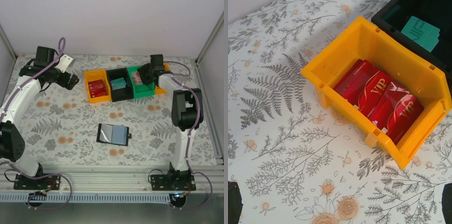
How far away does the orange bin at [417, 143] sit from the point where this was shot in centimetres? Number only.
29.1
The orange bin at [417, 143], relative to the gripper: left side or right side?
right
